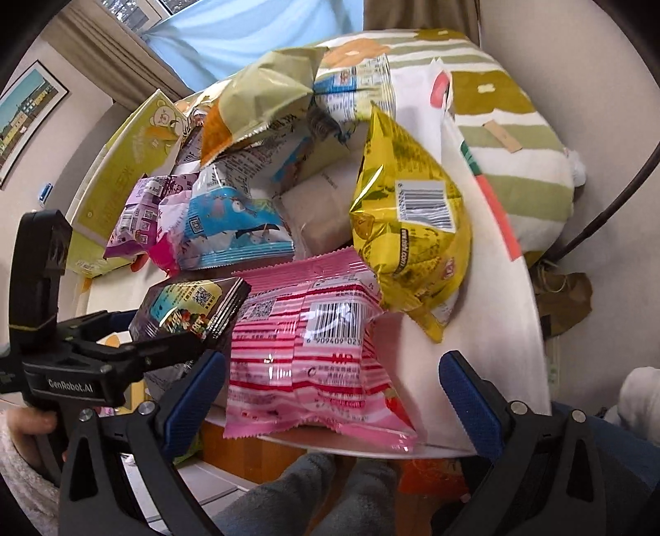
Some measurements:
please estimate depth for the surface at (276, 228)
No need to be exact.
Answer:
I'd estimate 16 cm.
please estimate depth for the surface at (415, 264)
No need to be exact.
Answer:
I'd estimate 9 cm.
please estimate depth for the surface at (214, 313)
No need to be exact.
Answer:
I'd estimate 14 cm.
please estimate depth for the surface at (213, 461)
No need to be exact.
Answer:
I'd estimate 86 cm.
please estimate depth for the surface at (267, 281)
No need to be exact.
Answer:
I'd estimate 15 cm.
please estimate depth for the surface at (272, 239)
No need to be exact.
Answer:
I'd estimate 16 cm.
